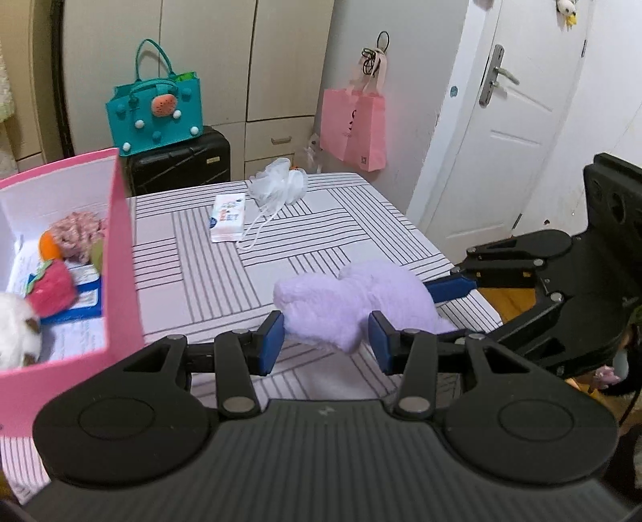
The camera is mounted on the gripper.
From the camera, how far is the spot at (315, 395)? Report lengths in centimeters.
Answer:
23.2 cm
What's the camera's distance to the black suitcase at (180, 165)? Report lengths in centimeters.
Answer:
84.6 cm
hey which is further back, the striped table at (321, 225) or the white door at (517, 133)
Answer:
The white door
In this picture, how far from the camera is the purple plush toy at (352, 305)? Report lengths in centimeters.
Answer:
16.5 cm
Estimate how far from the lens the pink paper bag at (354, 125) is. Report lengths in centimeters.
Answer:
99.3 cm
